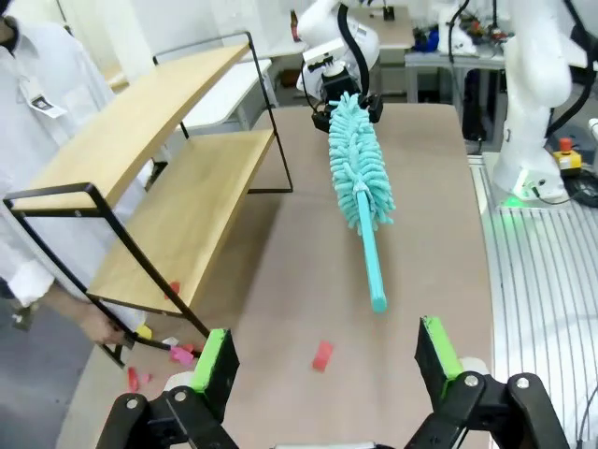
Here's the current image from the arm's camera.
- how far the surface at (395, 64) from the surface at (252, 148)
Report lengths in cm. No need to be exact. Leave out the unit.
= 288
- how far the surface at (122, 55) from the surface at (271, 361)
Report lengths in cm. No need to be exact. Leave out the unit.
= 199
- how far the surface at (15, 256) from the surface at (136, 190)
Report lengths in cm. No need to be exact. Leave out the unit.
= 33
- Could you estimate how far the surface at (271, 361) is from the camera, in cm? No need to be exact. Leave out the unit.
= 49
- So how far away from us is the surface at (167, 347) in this picture, in cm? No need to be exact. Leave out the unit.
= 53
